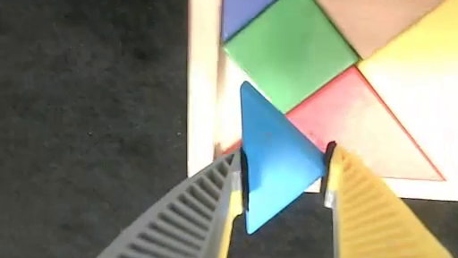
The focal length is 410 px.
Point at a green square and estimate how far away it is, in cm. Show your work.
Pixel: (291, 49)
Opposite edges: (261, 14), (318, 88)
Size in pixels = √((318 − 261)² + (88 − 14)²) = 93 px
Actual size ≈ 3.5 cm
Distance from the camera = focal length × actual size ÷ size in pixels = 410 × 3.5 ÷ 93 = 15.4 cm
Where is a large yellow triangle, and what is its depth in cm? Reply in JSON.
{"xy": [456, 77], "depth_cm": 15.2}
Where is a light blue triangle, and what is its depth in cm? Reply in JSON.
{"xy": [275, 167], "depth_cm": 12.4}
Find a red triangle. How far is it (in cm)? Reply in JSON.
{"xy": [358, 125], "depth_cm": 16.0}
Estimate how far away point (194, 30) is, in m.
0.15
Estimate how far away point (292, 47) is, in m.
0.15
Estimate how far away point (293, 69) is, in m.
0.15
